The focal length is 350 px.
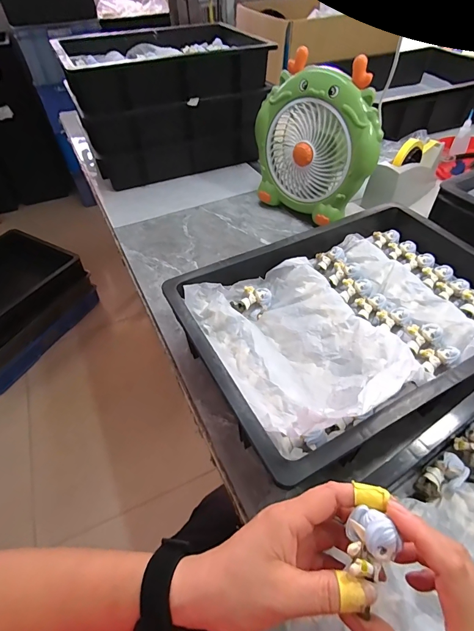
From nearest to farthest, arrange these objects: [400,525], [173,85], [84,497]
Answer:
[400,525], [173,85], [84,497]

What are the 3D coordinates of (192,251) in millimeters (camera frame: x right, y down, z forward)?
(-86, -123, 668)

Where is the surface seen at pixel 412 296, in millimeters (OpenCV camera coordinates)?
(257, -28, 506)

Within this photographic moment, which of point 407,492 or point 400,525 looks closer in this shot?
point 400,525

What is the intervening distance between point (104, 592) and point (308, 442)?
0.213 meters

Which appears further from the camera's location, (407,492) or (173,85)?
(173,85)

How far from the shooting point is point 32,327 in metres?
1.599

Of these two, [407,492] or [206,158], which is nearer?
[407,492]

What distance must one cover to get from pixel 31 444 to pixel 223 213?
1315mm

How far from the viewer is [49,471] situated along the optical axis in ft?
4.588

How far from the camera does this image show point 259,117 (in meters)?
0.666

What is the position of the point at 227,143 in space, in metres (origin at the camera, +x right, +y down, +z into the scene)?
(-0.023, -0.416, 0.833)

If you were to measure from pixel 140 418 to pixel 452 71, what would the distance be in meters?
1.750

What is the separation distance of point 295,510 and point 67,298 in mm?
1684

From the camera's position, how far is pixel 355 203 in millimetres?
756

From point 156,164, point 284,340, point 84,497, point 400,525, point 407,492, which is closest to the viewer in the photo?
point 400,525

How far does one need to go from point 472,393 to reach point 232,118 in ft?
2.390

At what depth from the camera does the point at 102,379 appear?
1573mm

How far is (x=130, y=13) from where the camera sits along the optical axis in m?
1.781

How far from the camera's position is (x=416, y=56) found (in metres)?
1.179

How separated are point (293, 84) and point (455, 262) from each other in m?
0.402

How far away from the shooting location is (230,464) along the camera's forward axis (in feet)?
1.328

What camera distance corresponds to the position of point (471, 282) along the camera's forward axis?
51.3cm
